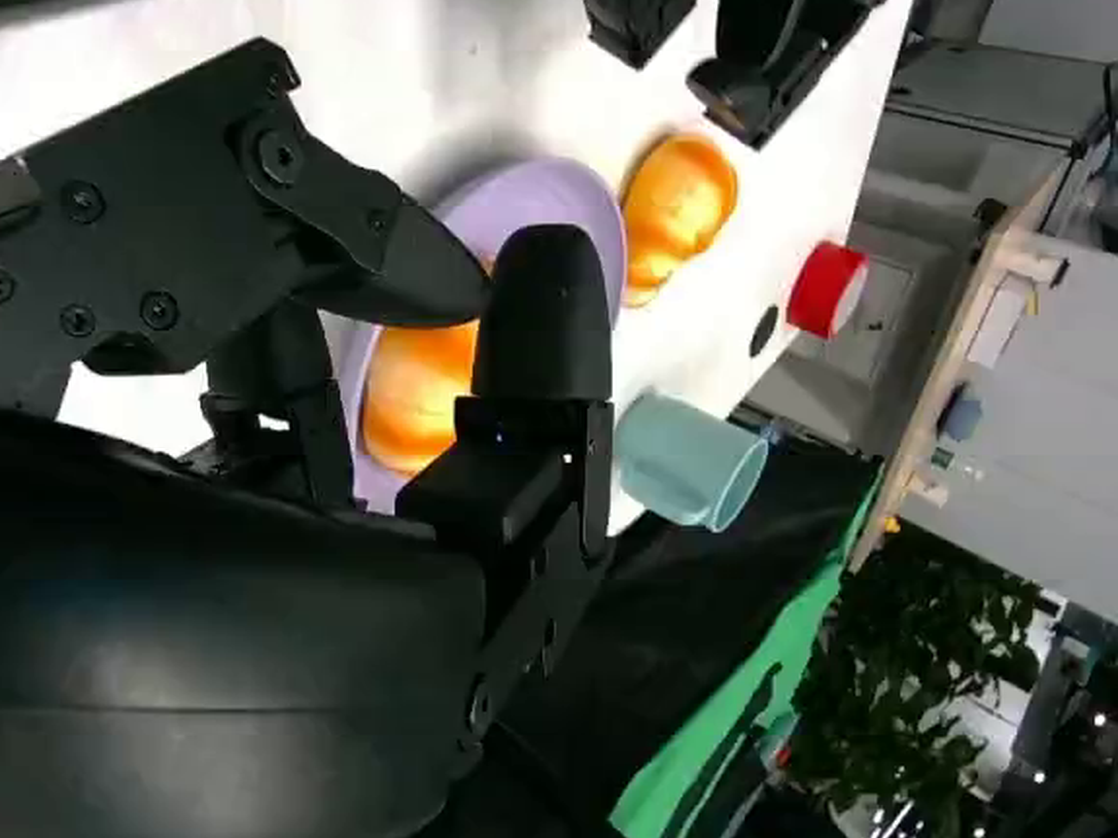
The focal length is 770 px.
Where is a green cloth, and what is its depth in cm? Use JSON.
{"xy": [644, 809], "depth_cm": 90.6}
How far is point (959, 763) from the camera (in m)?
4.03
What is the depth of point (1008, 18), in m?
2.29
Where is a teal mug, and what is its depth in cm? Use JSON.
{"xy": [687, 465], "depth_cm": 54.5}
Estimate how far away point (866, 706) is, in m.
4.04
